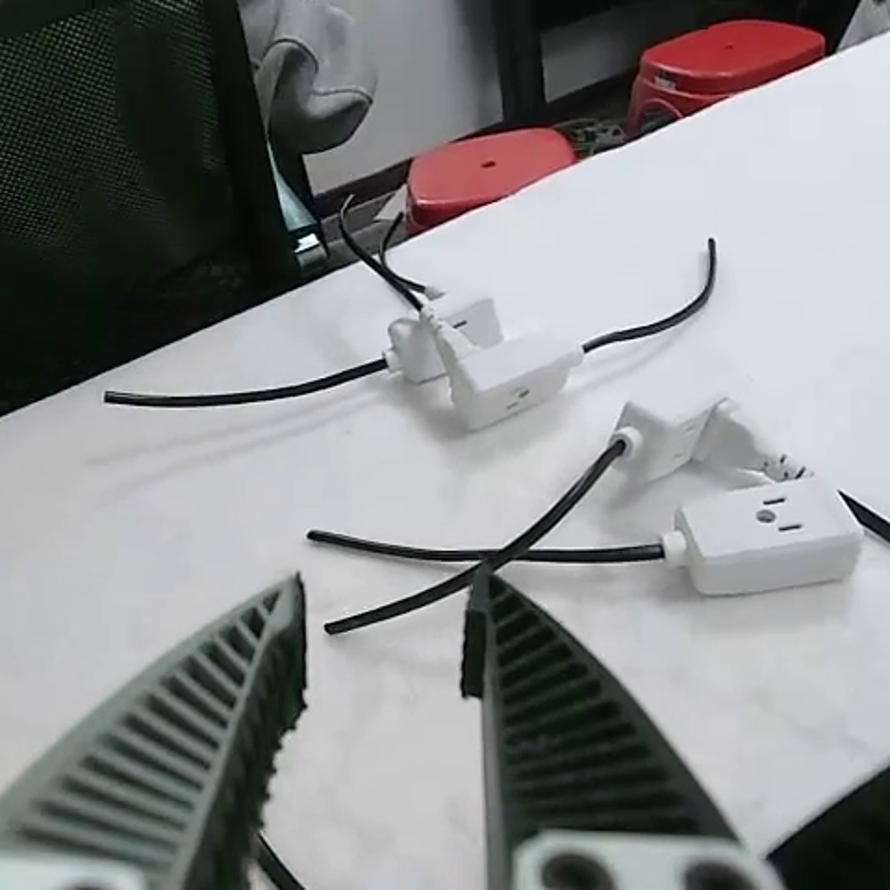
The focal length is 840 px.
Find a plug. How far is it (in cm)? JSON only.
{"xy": [779, 536], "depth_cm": 25.1}
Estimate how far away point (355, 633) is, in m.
0.286
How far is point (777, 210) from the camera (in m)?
0.439
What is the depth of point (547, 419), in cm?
35.0
